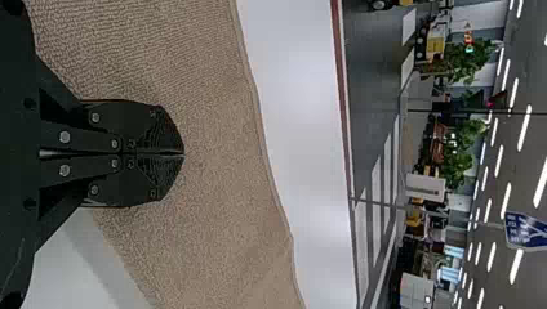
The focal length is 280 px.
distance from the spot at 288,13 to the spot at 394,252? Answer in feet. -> 23.2
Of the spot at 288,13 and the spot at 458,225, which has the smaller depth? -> spot at 288,13
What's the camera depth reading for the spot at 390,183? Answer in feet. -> 16.4
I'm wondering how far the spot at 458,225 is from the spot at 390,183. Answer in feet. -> 12.4
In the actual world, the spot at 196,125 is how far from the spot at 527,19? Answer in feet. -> 27.8
